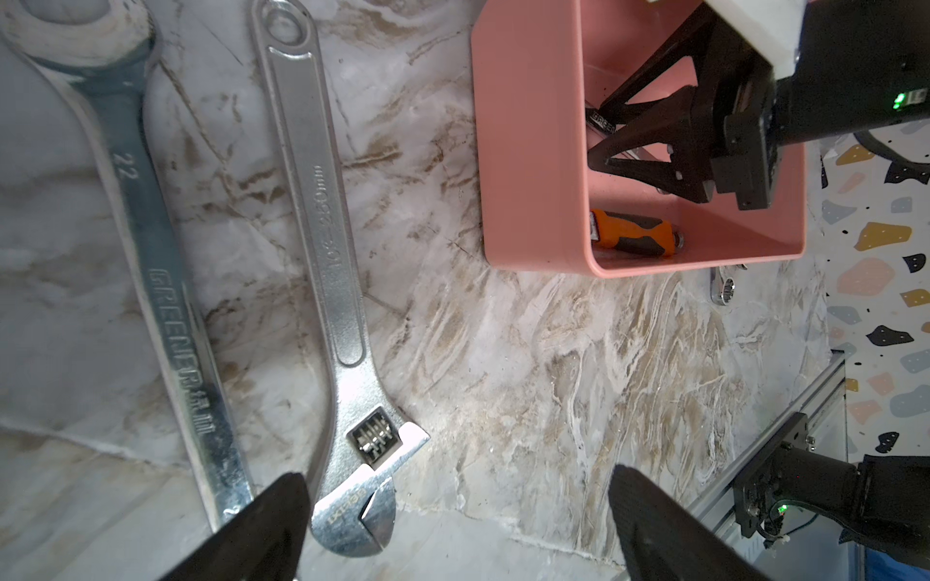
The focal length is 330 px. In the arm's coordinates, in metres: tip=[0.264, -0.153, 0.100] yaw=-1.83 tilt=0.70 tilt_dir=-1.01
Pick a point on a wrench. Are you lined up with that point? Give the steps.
Wrench: at (373, 438)
Going straight down, the gripper lands at: (383, 412)
Gap right in the image ≈ -0.005 m
Gap up in the image ≈ -0.012 m
Image right, in the arm's axes = (cos(yaw), sin(yaw)) = (cos(-1.83), sin(-1.83)) = (-0.256, -0.967)
Image up, in the arm's axes = (-sin(yaw), cos(yaw)) = (0.967, -0.256)
Move = gap right × image right + gap up × image up = -0.005 × (-0.256, -0.967) + (-0.012) × (0.967, -0.256) = (-0.010, 0.008) m
Goal = tip + move = (0.264, -0.153) + (-0.010, 0.008) = (0.254, -0.145) m
Length of the move = √((-0.010)² + 0.008²) = 0.013 m
Lined up (within 0.02 m)? 0.013 < 0.02, so yes
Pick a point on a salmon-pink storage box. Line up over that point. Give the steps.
Salmon-pink storage box: at (553, 51)
Going straight down, the gripper lands at: (383, 412)
Gap right in the image ≈ 0.048 m
Gap up in the image ≈ 0.144 m
Image right, in the arm's axes = (cos(yaw), sin(yaw)) = (cos(-1.83), sin(-1.83)) = (-0.256, -0.967)
Image up, in the arm's axes = (-sin(yaw), cos(yaw)) = (0.967, -0.256)
Move = gap right × image right + gap up × image up = 0.048 × (-0.256, -0.967) + 0.144 × (0.967, -0.256) = (0.127, -0.083) m
Goal = tip + move = (0.264, -0.153) + (0.127, -0.083) = (0.391, -0.236) m
Length of the move = √(0.127² + (-0.083)²) = 0.152 m
Lined up before the move (within 0.02 m)? 0.152 ≥ 0.02, so no
